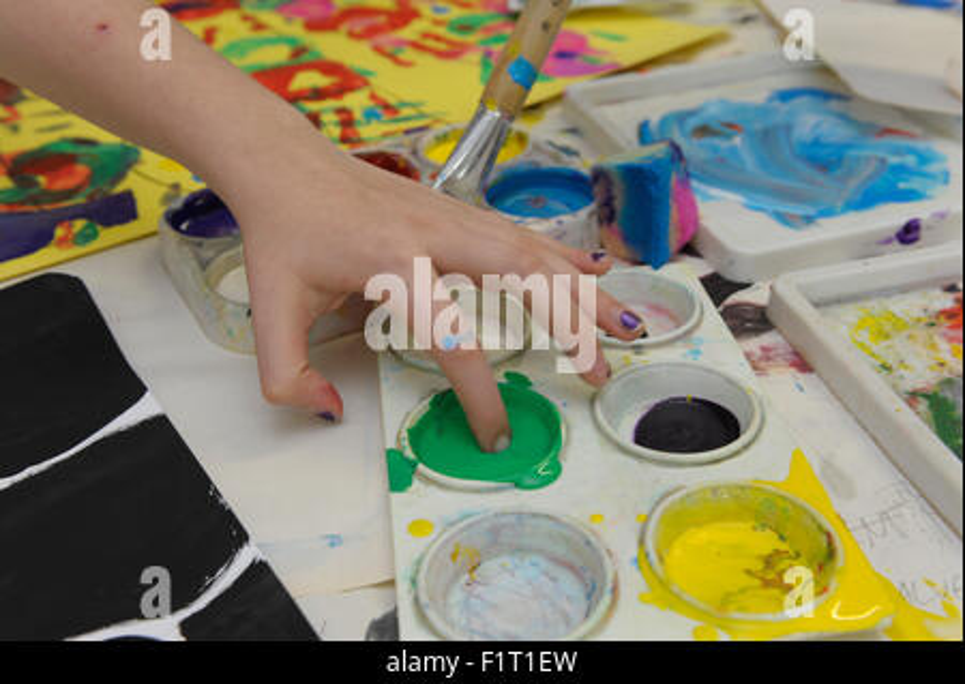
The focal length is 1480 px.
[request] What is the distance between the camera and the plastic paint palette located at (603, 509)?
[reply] 443 mm.
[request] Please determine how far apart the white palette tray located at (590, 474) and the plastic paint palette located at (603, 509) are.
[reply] 15 mm.
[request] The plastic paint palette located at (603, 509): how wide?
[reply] 127 mm.
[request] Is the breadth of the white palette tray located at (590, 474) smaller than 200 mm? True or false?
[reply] True.
